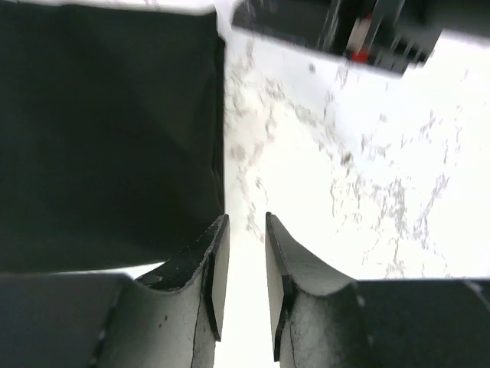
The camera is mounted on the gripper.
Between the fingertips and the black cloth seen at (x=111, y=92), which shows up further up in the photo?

the black cloth seen at (x=111, y=92)

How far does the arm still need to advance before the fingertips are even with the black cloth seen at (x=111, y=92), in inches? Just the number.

4.6

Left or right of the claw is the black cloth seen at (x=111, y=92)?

left

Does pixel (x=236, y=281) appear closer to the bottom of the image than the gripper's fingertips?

yes

